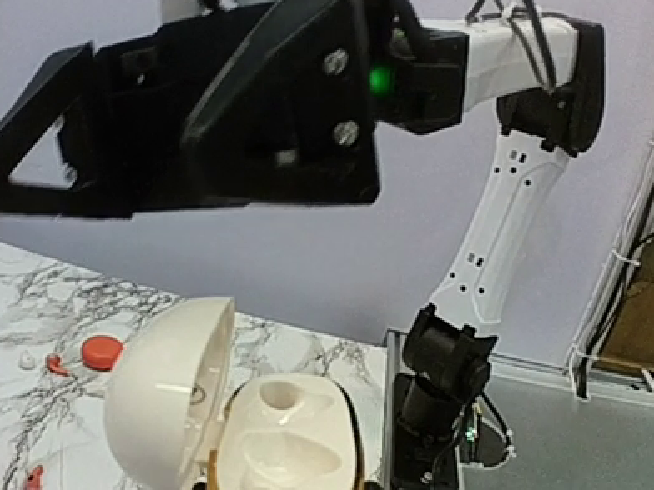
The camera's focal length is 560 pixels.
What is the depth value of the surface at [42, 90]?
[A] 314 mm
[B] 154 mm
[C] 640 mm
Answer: B
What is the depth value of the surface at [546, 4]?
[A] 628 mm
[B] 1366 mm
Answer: A
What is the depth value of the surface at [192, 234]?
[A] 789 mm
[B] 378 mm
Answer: A
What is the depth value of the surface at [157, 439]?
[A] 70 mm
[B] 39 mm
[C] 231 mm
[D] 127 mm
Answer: A
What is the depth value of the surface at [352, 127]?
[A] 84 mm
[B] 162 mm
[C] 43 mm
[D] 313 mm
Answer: B
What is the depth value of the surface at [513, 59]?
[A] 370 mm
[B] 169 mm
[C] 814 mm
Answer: A
